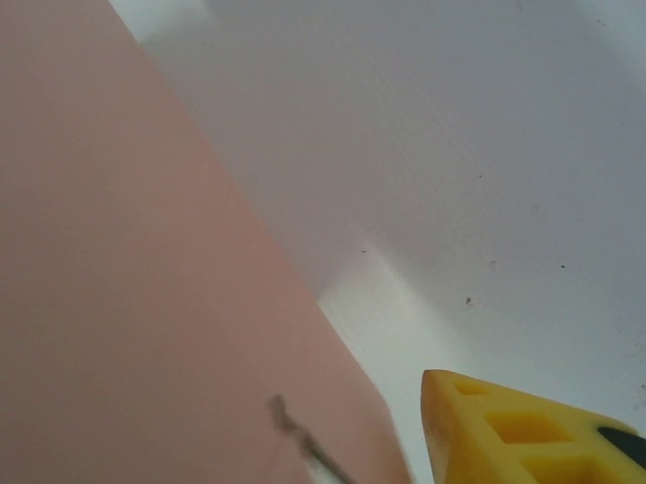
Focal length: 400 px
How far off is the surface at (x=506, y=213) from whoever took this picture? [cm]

approx. 17.3 centimeters

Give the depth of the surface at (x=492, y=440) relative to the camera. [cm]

approx. 6.1 centimeters

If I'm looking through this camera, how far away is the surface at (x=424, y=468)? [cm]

approx. 17.8 centimeters

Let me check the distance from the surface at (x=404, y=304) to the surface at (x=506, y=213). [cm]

approx. 6.0 centimeters

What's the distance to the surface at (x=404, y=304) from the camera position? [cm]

approx. 17.8 centimeters

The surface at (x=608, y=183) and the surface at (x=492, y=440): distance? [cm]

approx. 15.6 centimeters

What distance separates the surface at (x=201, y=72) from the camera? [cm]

approx. 18.5 centimeters

